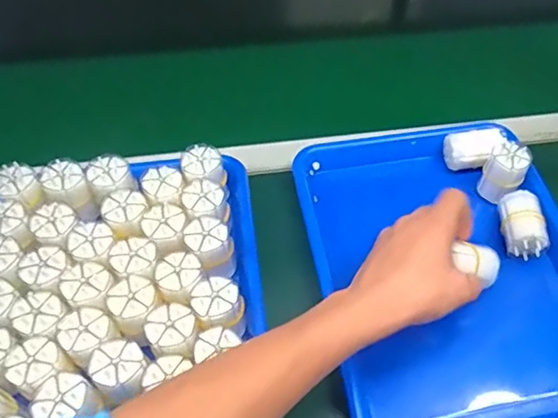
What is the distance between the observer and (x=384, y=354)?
483 mm

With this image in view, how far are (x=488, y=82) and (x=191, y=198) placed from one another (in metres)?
0.50

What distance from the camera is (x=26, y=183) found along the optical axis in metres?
0.53

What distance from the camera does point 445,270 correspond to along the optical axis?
1.307 ft

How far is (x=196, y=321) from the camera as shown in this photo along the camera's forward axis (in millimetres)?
437

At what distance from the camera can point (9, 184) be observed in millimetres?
526

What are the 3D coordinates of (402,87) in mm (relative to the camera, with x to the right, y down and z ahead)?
(181, -176, 801)

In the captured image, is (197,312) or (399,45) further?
(399,45)

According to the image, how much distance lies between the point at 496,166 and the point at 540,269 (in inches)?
4.33

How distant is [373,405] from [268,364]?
147 mm

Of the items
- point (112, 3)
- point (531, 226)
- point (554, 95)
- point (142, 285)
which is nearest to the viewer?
point (142, 285)

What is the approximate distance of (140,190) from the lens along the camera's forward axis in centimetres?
52.0

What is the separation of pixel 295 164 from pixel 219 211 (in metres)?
0.11

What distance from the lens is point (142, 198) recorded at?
1.687 ft

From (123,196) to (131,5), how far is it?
29.61 inches

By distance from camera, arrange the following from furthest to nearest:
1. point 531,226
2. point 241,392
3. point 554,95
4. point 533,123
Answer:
point 554,95 → point 533,123 → point 531,226 → point 241,392

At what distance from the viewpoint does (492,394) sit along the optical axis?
48.4 centimetres

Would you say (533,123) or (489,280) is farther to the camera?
(533,123)

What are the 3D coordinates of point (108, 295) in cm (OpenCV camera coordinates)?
(-13.5, 7.0, 45.5)

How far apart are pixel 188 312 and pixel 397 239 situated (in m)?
0.17

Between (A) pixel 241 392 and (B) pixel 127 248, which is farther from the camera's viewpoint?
(B) pixel 127 248

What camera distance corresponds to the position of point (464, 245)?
0.46 meters

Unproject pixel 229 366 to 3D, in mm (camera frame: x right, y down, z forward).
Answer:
(-30, 98, 343)
